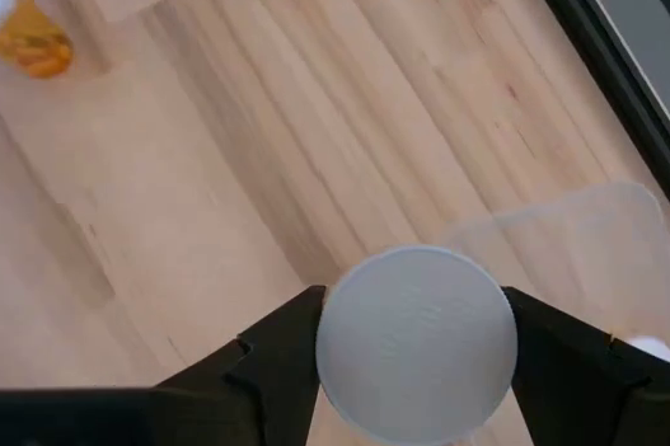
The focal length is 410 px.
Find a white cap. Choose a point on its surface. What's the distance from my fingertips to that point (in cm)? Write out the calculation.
Where the fingertips would meet: at (418, 302), depth ≈ 10.9 cm
White cap: at (415, 347), depth ≈ 8.8 cm
Ahead = object depth − fingertip depth = 8.8 − 10.9 = -2.1 cm
Right of the fingertips ≈ -0.3 cm
Down from the fingertips ≈ 0.6 cm
Total distance = √(ahead² + right² + down²) = √((-2.1)² + (-0.3)² + 0.6²) = 2.2 cm
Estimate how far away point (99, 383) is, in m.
0.275
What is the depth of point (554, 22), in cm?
32.4
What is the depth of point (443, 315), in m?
0.089
